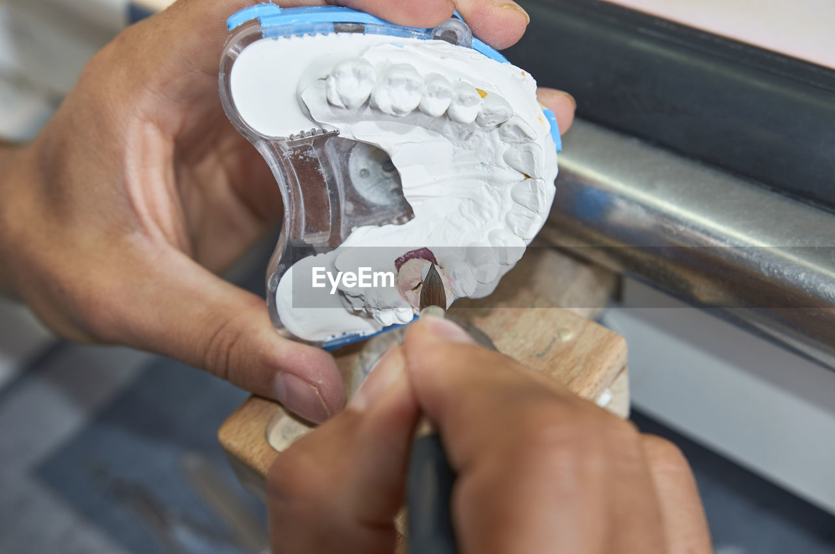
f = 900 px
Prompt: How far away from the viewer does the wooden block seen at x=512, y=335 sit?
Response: 21 centimetres

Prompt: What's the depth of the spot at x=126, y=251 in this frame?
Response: 21 centimetres

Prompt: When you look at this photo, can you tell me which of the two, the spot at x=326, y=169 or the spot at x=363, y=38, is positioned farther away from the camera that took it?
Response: the spot at x=326, y=169

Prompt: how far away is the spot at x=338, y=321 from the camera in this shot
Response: 19 centimetres

